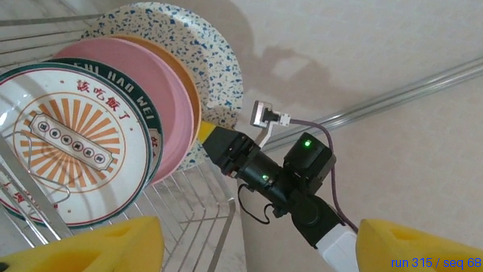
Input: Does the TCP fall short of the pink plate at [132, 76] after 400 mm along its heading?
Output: no
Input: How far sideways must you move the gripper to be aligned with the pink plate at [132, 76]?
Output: Best guess: 150 mm to the left.
